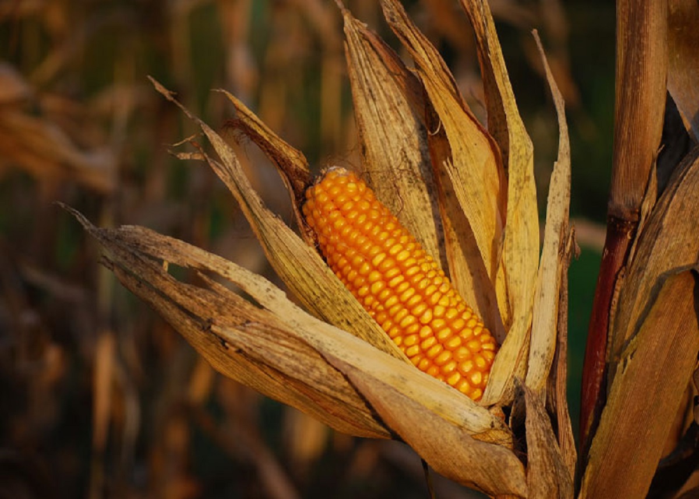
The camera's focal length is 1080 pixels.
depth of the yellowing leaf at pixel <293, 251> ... 0.625 m
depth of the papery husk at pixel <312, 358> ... 0.584 m
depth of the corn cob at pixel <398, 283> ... 0.614 m
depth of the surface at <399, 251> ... 0.619 m
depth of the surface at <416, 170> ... 0.679 m
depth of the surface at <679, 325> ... 0.590 m
